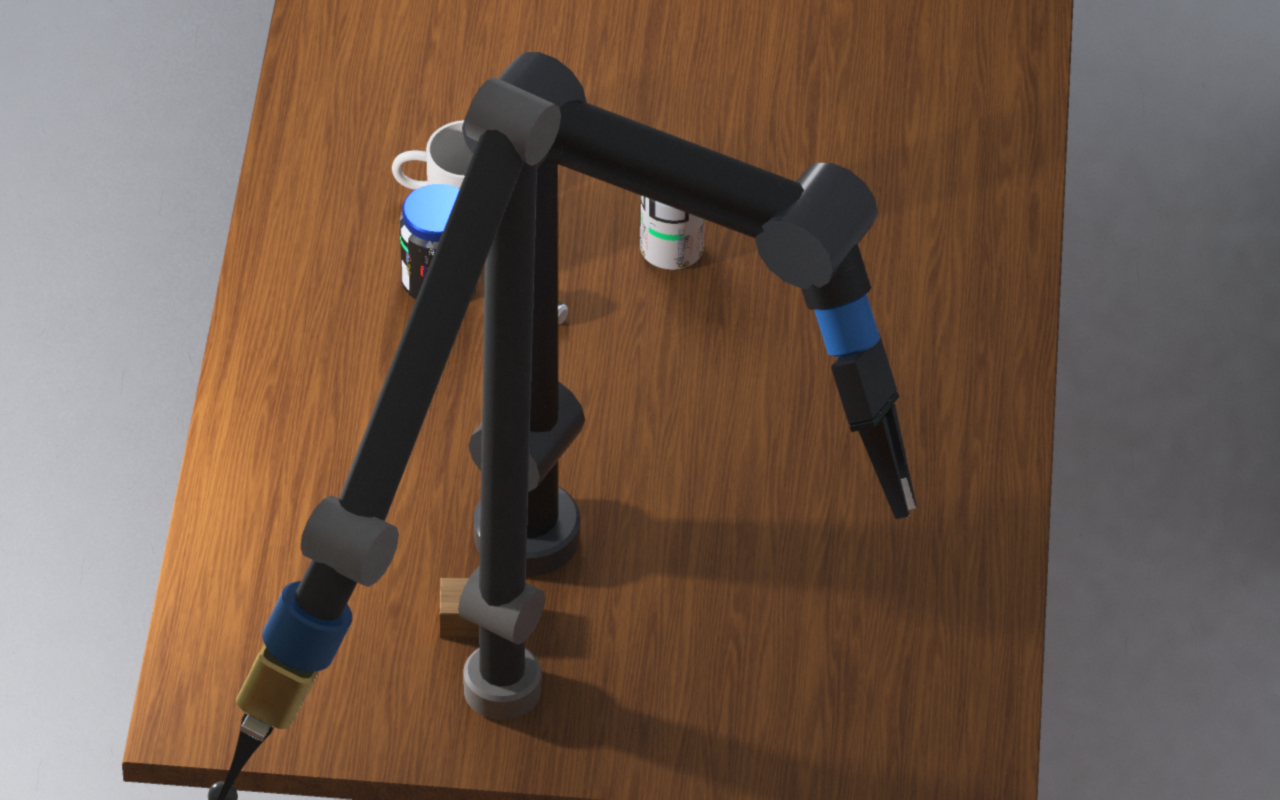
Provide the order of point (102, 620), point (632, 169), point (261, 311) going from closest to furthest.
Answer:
point (632, 169), point (261, 311), point (102, 620)

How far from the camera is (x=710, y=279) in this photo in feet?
17.307

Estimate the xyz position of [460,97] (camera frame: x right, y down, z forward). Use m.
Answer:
(-0.192, -0.323, 5.452)

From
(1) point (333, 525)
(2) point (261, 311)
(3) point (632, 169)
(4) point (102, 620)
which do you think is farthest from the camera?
(4) point (102, 620)

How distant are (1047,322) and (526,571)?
0.637m

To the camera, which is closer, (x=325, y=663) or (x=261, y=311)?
(x=325, y=663)

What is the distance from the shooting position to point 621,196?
17.569 feet

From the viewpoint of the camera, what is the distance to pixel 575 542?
16.414ft

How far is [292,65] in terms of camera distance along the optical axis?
17.985 feet

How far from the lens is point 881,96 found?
5.463 m

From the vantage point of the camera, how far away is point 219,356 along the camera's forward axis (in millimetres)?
5191

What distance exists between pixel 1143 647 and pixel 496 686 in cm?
126.9

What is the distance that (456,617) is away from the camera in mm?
4919

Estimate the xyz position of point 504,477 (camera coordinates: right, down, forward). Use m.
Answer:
(-0.123, 0.071, 4.647)

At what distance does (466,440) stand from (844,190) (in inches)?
25.98

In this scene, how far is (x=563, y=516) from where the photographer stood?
5.005 meters

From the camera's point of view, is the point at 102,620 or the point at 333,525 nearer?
the point at 333,525

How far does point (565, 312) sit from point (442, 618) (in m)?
0.439

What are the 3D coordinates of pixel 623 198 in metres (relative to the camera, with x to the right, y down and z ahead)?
(-0.017, -0.211, 5.353)

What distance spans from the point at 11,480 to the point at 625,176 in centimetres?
165.8

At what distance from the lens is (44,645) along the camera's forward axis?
19.292ft

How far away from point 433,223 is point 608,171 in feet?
1.993
